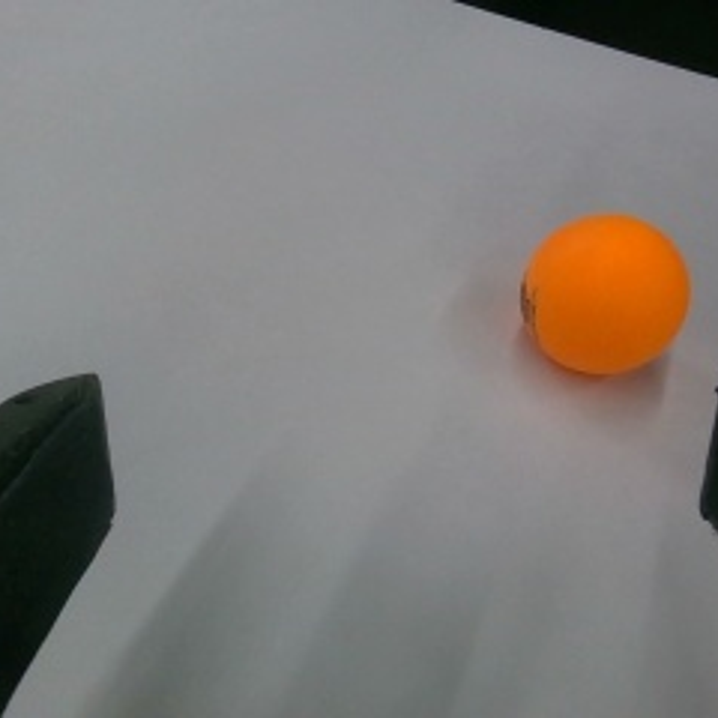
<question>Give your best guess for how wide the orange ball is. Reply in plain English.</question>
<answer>A grasp on the orange ball requires a jaw opening of about 3.9 cm.</answer>
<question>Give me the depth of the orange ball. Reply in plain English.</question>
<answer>The depth of the orange ball is 14.9 cm.</answer>
